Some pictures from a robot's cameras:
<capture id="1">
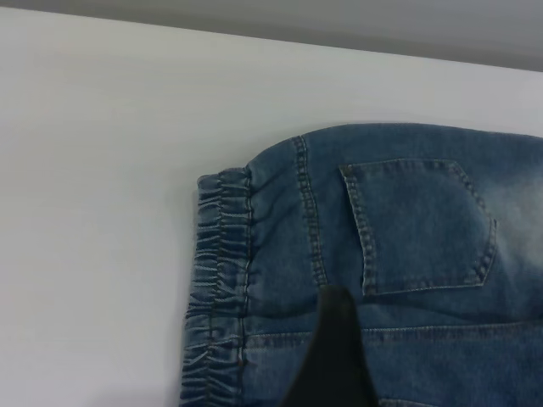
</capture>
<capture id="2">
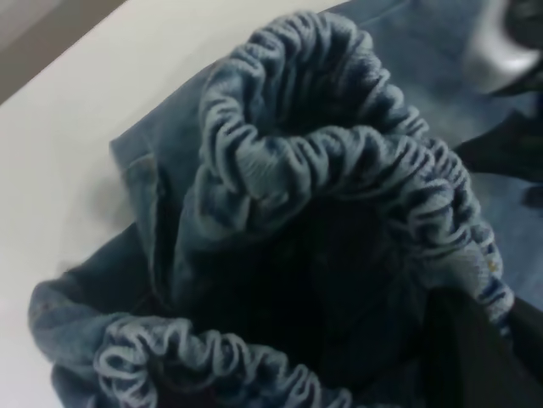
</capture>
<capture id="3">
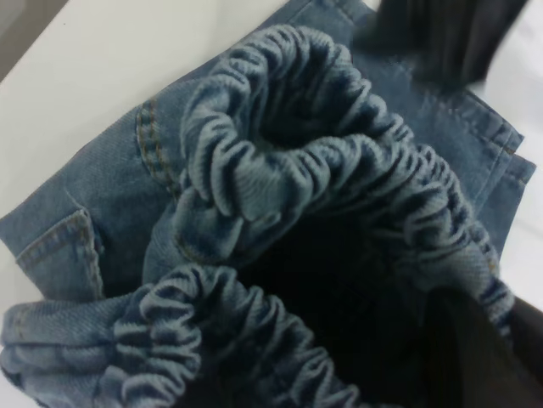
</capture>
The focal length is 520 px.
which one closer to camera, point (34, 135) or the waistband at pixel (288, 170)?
The waistband at pixel (288, 170).
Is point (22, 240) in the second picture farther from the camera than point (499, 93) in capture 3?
No.
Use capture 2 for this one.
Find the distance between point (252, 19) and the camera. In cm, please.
Approximately 35.1 cm.
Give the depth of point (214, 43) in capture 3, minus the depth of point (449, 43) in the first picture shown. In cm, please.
-23.1 cm.
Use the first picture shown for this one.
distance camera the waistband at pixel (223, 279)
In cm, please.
Approximately 38.3 cm.
